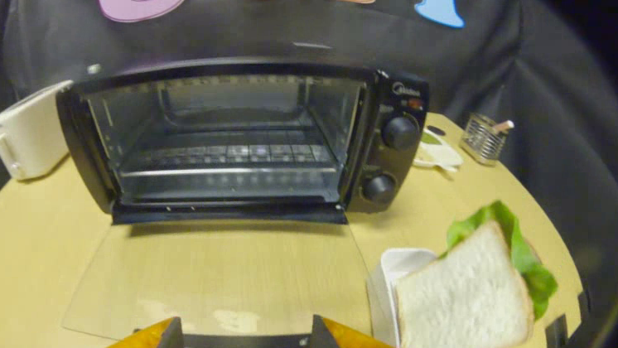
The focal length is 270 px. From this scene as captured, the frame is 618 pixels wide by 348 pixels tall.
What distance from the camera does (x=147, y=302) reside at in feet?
0.656

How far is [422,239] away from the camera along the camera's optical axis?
1.086 ft

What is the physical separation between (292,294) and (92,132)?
27.5 cm

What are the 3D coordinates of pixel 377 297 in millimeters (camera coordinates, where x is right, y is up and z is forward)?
(69, -126, 222)

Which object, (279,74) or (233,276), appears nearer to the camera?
(279,74)

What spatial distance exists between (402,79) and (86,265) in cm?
39.3

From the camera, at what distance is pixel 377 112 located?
0.233 metres

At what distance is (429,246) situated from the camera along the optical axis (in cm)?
32.2

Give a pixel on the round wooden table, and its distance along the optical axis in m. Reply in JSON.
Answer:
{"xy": [28, 272], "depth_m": 0.177}

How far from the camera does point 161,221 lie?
262 mm

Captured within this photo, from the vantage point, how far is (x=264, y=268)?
10.16 inches

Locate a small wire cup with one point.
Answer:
(484, 137)

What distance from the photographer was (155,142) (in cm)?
35.4

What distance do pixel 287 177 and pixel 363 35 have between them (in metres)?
0.553

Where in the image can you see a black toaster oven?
[243, 135]

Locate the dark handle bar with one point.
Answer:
[243,344]

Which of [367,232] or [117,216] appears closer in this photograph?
[117,216]

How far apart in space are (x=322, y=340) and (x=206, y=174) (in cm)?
24.8

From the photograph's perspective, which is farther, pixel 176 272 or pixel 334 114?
pixel 334 114

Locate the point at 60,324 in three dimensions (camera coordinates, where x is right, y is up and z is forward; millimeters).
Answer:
(-248, -169, 145)

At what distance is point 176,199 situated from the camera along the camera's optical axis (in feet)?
0.933

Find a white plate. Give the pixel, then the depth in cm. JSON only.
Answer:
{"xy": [394, 268], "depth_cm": 25.9}

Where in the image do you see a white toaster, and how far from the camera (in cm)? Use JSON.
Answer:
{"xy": [28, 131], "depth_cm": 27.3}
